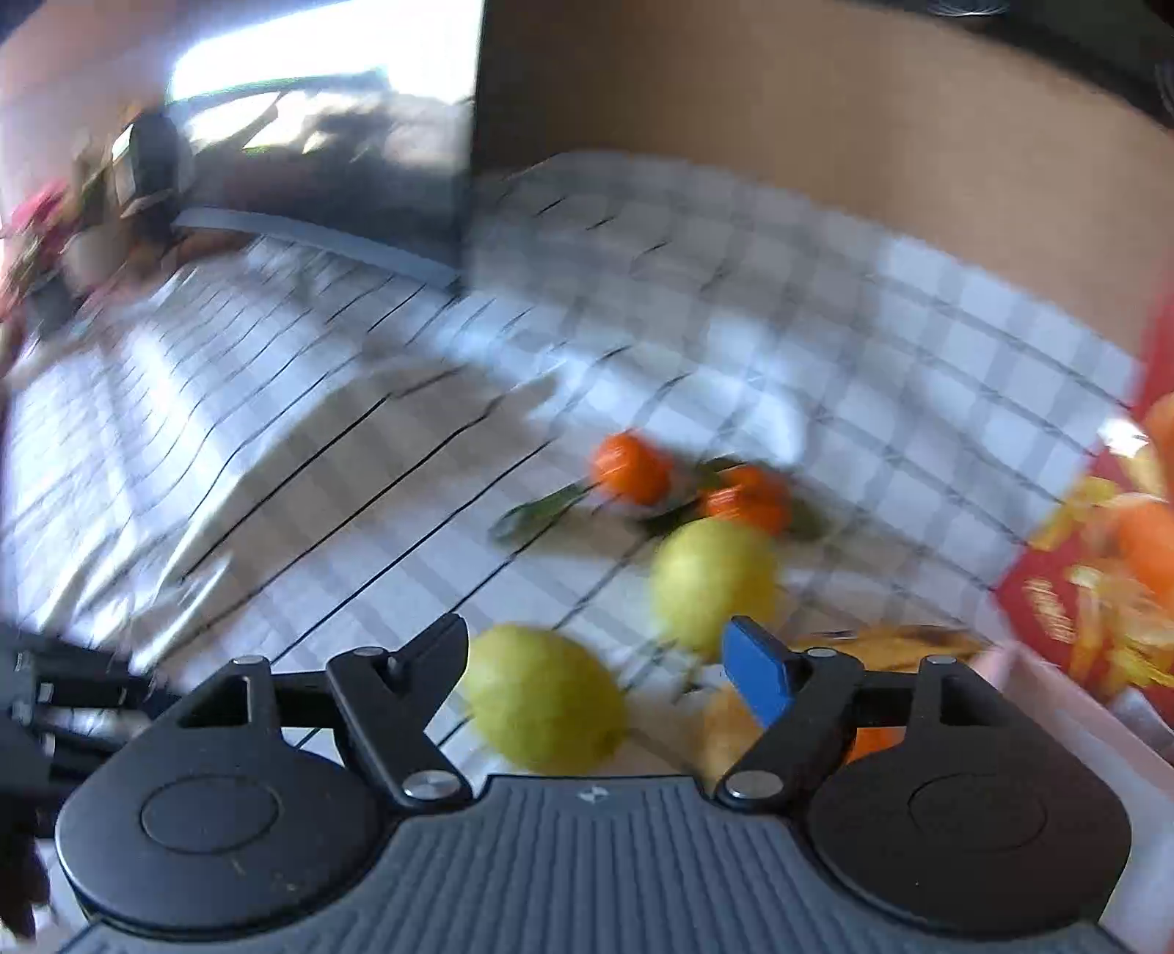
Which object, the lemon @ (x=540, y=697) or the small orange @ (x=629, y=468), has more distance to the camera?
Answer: The small orange.
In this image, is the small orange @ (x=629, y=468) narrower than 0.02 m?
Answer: Nope.
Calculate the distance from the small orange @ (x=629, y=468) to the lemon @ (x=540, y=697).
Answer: 14.5 cm.
